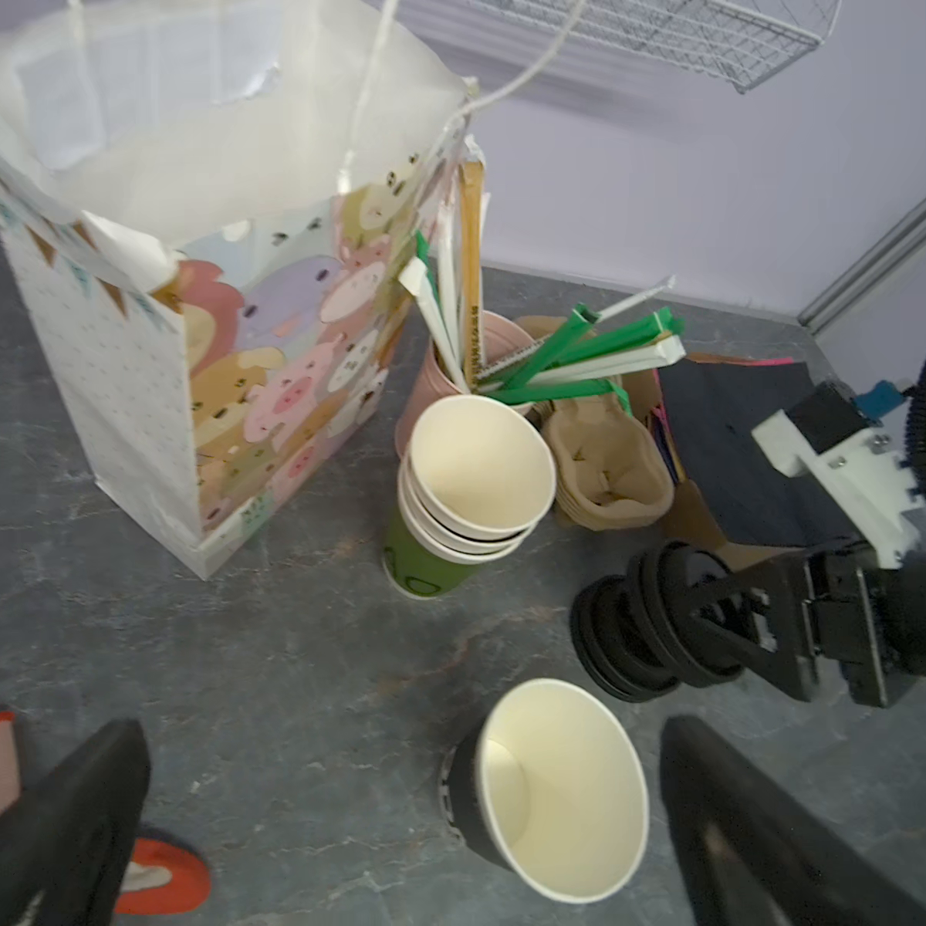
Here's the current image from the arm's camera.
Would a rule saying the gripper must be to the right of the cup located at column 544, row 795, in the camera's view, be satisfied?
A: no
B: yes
A
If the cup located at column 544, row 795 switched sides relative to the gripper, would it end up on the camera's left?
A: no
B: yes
B
